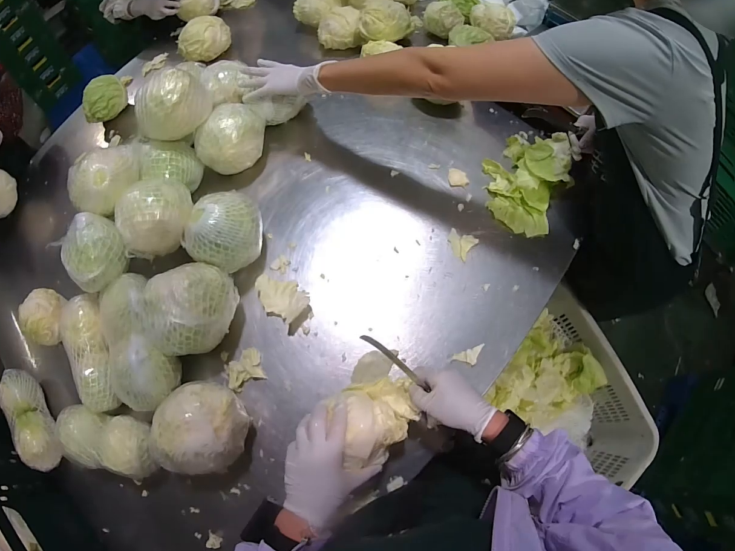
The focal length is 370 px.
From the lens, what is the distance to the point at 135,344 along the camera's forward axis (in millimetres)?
458

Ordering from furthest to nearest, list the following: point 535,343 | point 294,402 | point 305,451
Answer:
point 535,343
point 294,402
point 305,451

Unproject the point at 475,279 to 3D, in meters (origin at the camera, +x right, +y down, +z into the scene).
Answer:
(0.181, 0.006, 0.606)

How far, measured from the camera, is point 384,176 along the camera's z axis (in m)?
0.667

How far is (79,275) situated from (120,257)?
0.252 feet

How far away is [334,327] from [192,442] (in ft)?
0.920

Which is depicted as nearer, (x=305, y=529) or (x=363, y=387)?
(x=305, y=529)

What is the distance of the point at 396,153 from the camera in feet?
2.240

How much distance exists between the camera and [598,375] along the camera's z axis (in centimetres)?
81.5

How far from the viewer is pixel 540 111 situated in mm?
668

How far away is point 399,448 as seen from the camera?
51.4cm

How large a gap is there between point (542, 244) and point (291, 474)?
55.6cm

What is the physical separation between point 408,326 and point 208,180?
1.553 feet

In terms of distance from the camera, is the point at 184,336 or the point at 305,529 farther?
the point at 184,336

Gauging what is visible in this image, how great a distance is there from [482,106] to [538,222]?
12.13 inches

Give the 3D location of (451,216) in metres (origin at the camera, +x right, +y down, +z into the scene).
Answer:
(0.149, -0.105, 0.642)

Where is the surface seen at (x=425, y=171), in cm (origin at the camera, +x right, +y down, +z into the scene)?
(10.9, -19.2, 66.7)

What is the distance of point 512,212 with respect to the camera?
63.7 cm

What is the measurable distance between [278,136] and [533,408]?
33.81 inches

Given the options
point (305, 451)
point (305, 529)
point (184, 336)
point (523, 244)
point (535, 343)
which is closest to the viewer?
point (305, 529)

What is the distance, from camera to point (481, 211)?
2.111ft

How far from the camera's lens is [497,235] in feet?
2.062
